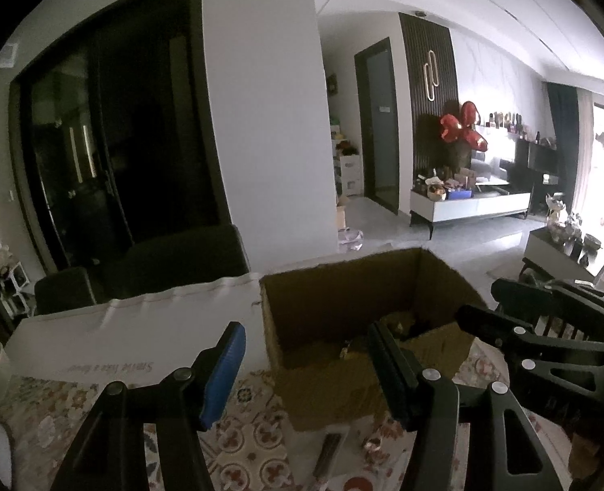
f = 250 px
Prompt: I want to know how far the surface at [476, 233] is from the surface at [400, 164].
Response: ~1115 mm

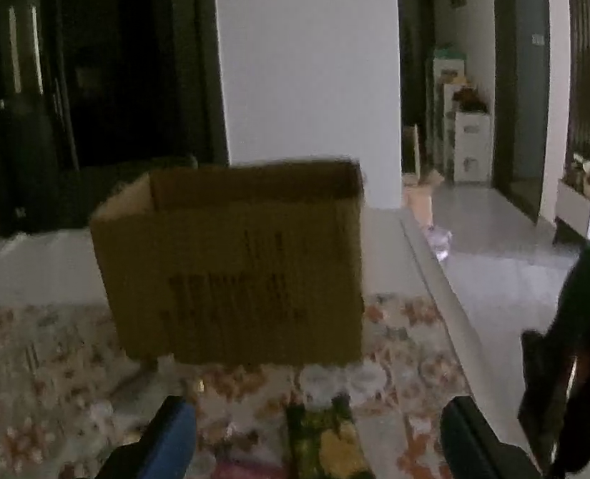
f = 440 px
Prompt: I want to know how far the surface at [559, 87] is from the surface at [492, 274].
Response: ~1196 mm

